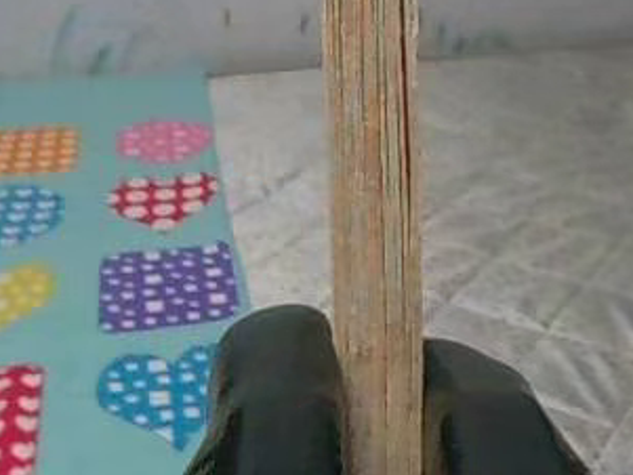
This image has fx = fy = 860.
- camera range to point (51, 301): 0.781 m
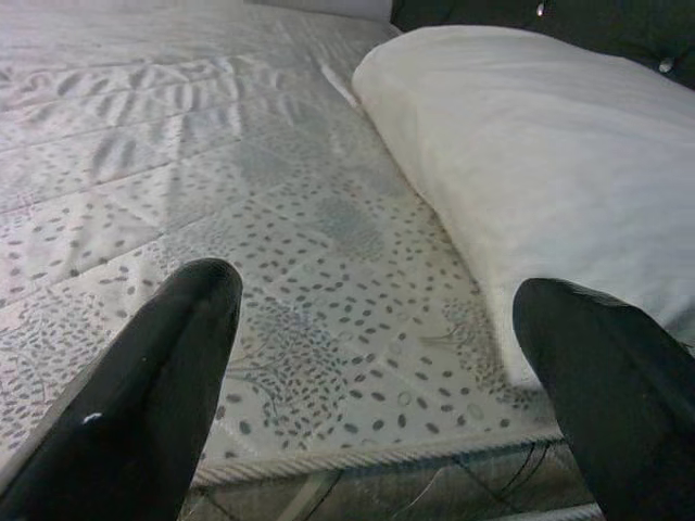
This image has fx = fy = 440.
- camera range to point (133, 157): 0.448 m
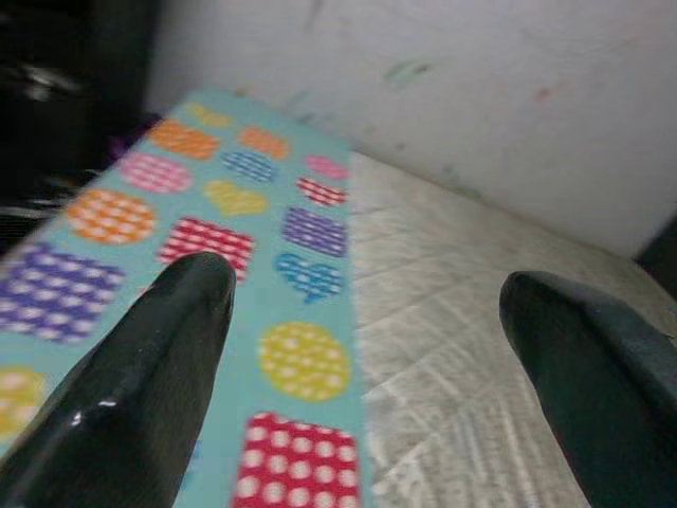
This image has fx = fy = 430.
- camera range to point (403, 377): 0.626 m
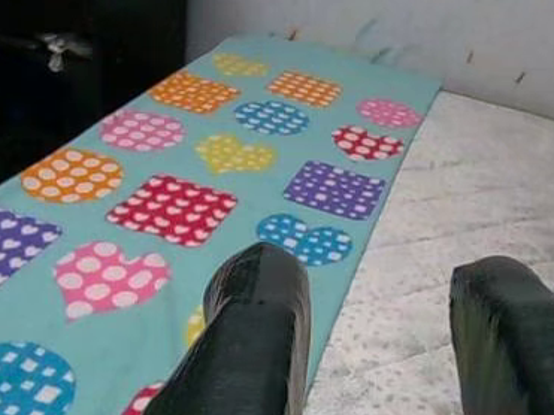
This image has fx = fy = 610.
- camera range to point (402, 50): 1.333 m
